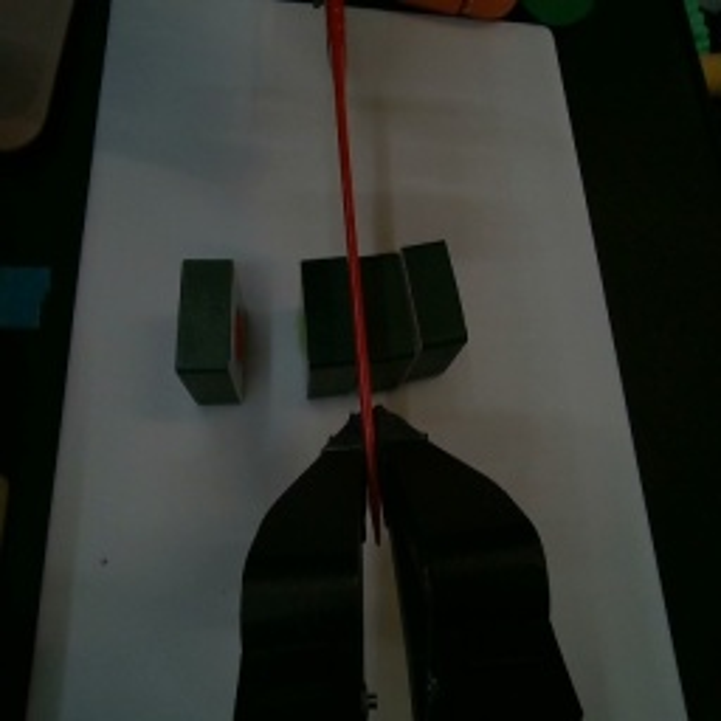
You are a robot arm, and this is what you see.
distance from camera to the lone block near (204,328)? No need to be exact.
15 centimeters

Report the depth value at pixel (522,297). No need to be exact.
21 centimeters

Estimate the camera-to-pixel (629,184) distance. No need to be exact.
24 centimeters

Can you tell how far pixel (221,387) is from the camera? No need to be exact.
16 centimeters

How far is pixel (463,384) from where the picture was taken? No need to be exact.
19 centimeters

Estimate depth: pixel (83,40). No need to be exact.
23 centimeters

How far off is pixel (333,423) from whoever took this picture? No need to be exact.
18 centimeters

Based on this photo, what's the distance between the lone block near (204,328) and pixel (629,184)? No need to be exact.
23 centimeters

